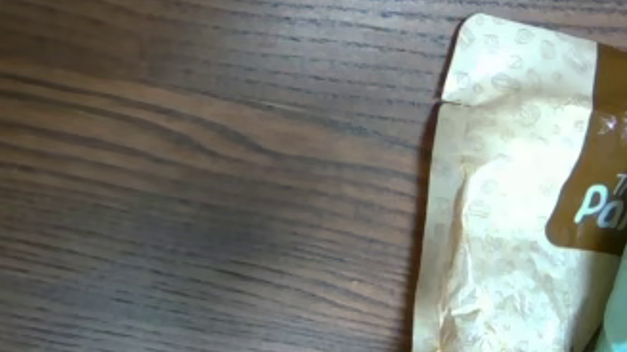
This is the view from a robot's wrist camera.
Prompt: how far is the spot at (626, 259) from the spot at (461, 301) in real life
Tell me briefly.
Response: That's roughly 2.0 in.

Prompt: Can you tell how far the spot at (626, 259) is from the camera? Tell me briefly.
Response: It's roughly 7.6 in from the lens.

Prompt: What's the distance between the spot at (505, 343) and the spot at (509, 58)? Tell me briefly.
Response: Around 3.4 in, point to point.

